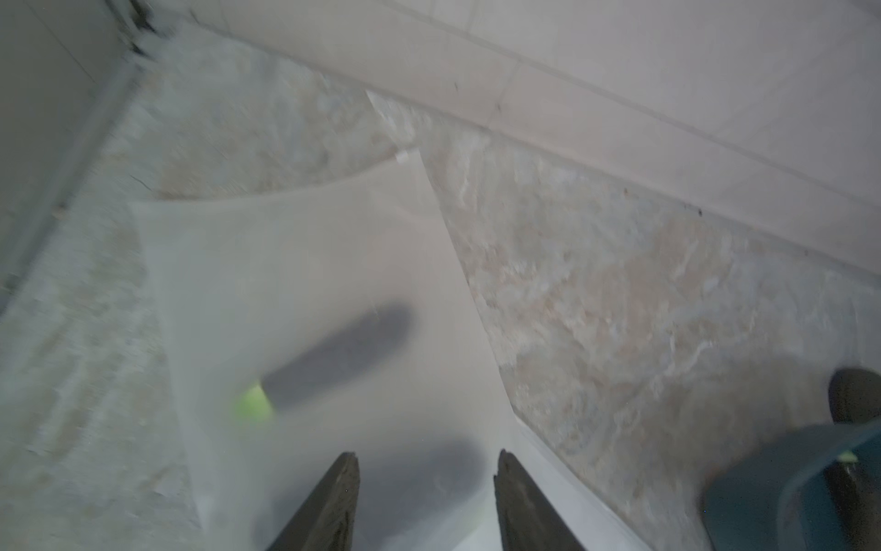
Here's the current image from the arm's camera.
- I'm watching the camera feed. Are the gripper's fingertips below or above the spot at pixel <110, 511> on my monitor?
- Above
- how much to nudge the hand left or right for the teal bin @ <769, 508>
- 29.5 cm to the right
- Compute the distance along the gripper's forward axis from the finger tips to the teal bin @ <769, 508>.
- Around 9.4 cm
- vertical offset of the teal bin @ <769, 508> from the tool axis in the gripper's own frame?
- 18.9 cm down
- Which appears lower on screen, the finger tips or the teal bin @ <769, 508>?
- The teal bin @ <769, 508>
